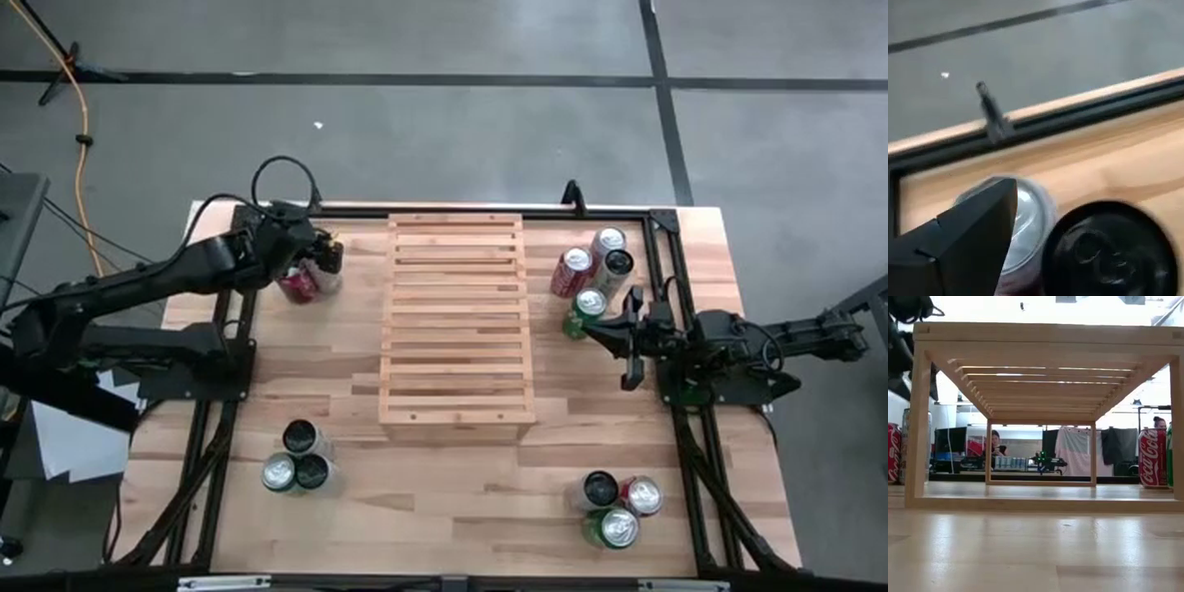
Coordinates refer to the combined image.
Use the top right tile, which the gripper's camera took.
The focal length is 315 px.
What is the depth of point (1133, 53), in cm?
156.2
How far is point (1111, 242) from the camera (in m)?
0.14
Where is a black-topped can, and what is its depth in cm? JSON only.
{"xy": [1106, 259], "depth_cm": 13.4}
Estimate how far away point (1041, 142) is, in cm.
32.8
